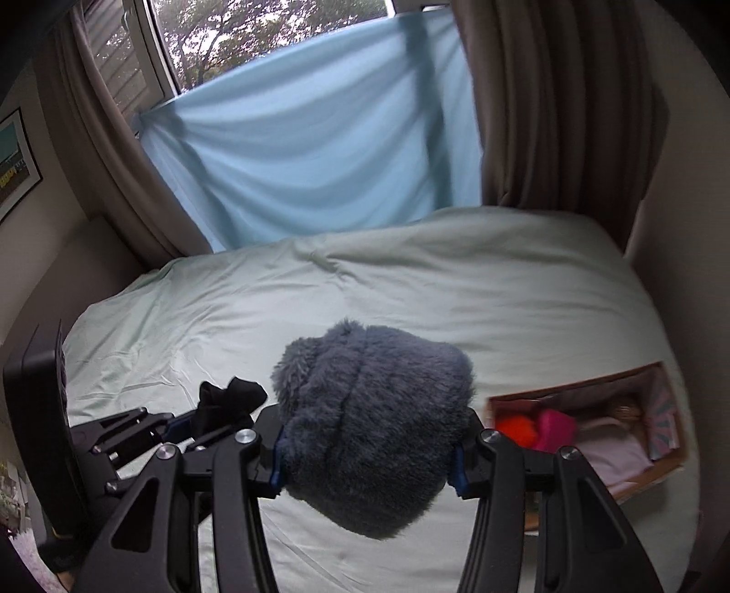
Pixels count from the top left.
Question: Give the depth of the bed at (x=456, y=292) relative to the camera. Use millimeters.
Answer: 554 millimetres

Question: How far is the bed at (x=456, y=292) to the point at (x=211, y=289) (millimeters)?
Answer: 729 millimetres

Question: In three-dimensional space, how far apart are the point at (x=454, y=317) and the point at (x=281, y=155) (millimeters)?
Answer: 803 millimetres

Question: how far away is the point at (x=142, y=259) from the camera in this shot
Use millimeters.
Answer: 1033 millimetres

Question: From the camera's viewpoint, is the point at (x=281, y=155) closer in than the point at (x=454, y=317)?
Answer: nope

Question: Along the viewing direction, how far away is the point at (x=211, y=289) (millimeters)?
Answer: 804 millimetres

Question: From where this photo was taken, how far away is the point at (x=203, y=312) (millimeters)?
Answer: 738 millimetres

